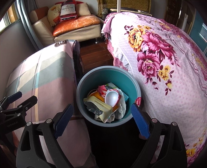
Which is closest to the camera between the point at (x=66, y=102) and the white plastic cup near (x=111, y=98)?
the point at (x=66, y=102)
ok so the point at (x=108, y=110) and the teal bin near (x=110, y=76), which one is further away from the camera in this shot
the teal bin near (x=110, y=76)
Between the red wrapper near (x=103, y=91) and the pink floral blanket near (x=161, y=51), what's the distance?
0.300 meters
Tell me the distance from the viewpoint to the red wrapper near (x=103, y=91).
0.365 meters
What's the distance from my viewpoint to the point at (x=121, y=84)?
0.378 meters
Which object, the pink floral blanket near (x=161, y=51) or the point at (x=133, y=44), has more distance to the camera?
the point at (x=133, y=44)
